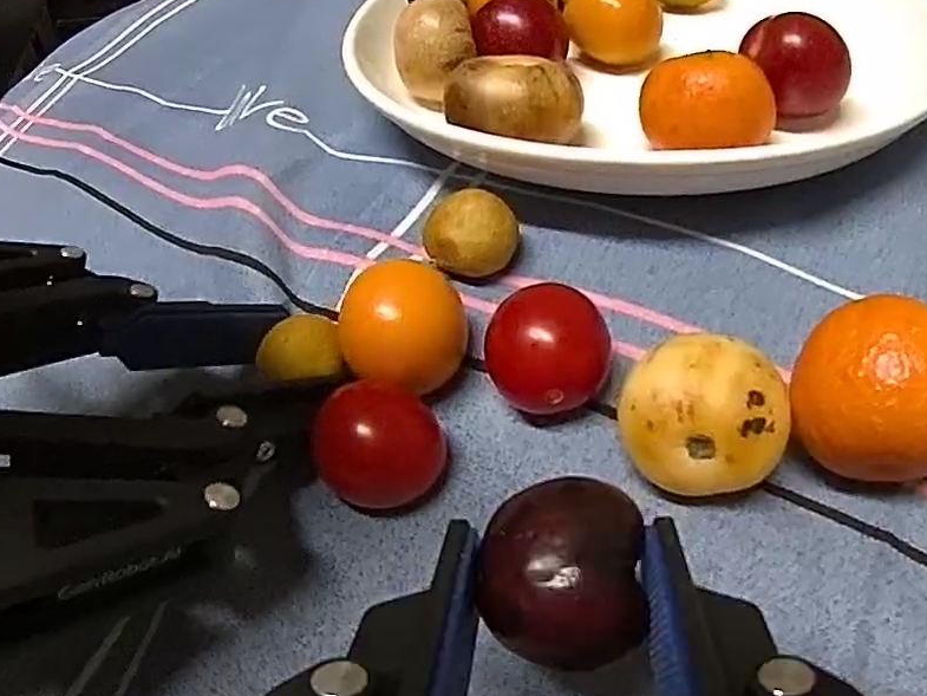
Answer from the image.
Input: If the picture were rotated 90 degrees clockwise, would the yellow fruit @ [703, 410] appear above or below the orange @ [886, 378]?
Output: above
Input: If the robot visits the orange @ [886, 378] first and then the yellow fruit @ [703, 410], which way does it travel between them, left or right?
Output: left
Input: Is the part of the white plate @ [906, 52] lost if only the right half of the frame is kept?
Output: no
